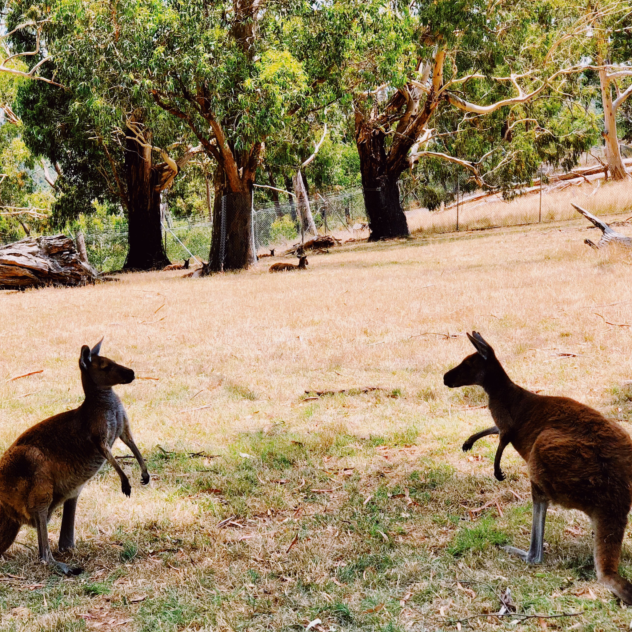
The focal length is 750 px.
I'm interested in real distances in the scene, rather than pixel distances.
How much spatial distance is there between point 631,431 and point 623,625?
2685mm

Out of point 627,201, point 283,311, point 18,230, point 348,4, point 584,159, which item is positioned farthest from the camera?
point 584,159

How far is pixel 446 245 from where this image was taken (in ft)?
67.8

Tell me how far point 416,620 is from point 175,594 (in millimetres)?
1164

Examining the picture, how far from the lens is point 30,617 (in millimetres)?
3355

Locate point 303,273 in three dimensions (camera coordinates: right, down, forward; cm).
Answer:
(-27, -94, 1667)

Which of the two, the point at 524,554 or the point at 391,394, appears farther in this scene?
the point at 391,394

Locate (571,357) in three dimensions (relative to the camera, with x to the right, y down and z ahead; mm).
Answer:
(2519, 411, 7371)

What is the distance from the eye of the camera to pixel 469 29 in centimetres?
1937

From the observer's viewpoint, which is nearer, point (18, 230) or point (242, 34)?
point (242, 34)

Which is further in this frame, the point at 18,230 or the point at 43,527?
the point at 18,230

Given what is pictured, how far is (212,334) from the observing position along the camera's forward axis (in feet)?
31.7

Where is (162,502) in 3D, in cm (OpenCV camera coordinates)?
(-97, 118, 474)

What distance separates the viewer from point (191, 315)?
11237 millimetres

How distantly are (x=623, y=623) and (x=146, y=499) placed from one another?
2.93 meters

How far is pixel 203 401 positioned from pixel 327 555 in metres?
3.26

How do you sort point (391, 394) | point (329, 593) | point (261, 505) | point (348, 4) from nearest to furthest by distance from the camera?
point (329, 593) < point (261, 505) < point (391, 394) < point (348, 4)

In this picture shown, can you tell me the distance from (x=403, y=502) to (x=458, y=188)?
78.4 feet

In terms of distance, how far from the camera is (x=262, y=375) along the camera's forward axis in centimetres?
763

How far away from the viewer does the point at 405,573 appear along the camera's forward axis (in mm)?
3636

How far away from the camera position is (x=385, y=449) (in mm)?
5540

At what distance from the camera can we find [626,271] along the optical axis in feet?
37.6

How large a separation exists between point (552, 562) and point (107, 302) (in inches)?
430
